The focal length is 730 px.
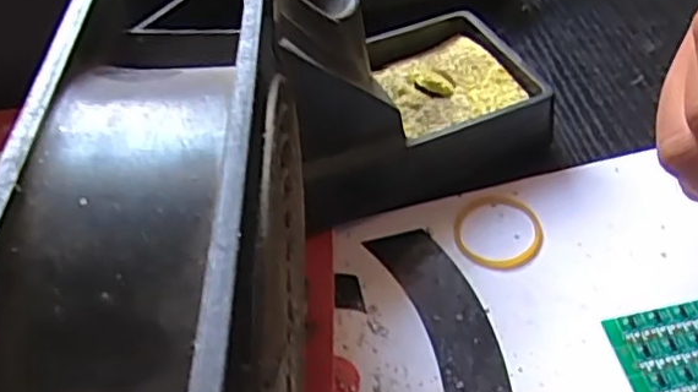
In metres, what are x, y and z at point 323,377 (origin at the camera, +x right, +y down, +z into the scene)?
(-0.008, 0.056, 0.228)

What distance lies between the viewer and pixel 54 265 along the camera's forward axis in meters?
0.112

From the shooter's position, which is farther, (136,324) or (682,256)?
(682,256)

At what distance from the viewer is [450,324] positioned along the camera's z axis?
0.236 metres

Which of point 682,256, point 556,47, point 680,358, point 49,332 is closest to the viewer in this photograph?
point 49,332

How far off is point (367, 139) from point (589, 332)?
0.320ft

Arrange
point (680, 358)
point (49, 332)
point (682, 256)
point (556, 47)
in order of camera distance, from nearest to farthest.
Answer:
point (49, 332) → point (680, 358) → point (682, 256) → point (556, 47)

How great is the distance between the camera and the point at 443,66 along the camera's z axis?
0.296 metres

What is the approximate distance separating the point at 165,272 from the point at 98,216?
0.047 ft

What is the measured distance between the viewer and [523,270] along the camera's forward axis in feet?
0.809

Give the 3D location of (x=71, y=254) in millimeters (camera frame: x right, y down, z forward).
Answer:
(-41, 9, 113)

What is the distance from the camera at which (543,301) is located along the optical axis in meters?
0.238

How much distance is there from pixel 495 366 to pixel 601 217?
0.073 metres

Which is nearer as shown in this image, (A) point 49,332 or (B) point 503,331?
(A) point 49,332

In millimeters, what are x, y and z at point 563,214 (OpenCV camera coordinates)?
(77, 7, 260)

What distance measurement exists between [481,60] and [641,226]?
0.090 m

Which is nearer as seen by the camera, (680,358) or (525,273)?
(680,358)

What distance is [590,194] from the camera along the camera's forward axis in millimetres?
266

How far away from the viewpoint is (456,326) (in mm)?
235

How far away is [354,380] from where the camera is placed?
0.740 ft

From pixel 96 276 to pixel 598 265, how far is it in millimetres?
182

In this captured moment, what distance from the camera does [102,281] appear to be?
111mm

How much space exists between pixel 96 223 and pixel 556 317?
0.534 feet
